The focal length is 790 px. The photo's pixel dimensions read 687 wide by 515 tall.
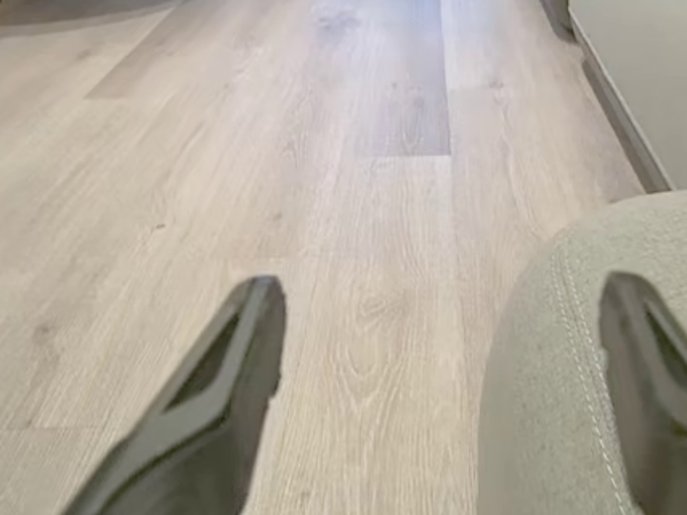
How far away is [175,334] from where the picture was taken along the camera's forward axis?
39.19 inches

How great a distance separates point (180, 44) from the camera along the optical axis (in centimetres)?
195.7

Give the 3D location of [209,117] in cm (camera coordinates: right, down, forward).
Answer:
(-25.1, -26.5, 154.5)

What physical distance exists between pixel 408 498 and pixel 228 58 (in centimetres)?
132.3

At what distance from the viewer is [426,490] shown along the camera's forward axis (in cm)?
76.1

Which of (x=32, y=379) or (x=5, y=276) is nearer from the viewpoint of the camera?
(x=32, y=379)

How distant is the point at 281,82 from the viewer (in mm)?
1691

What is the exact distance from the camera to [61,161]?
1.44 metres

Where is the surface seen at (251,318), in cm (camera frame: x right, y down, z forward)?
(-1.2, 0.8, 11.5)

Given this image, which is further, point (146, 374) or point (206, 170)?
point (206, 170)

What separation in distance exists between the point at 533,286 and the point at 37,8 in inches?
87.78

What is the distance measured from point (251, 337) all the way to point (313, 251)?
1.01m

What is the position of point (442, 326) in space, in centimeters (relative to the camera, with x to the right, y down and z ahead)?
(11.8, 8.2, 95.2)

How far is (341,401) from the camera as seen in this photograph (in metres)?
0.87

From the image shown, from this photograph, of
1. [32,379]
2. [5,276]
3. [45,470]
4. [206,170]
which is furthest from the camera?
[206,170]

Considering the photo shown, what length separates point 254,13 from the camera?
214.8 centimetres

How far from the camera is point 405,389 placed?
873 millimetres

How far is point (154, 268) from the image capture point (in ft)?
3.67

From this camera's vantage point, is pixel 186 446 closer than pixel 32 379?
Yes

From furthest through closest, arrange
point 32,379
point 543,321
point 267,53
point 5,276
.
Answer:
point 267,53
point 5,276
point 32,379
point 543,321

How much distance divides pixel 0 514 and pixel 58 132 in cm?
90.6

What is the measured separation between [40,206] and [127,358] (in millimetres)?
451

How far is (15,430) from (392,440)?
38.9 cm
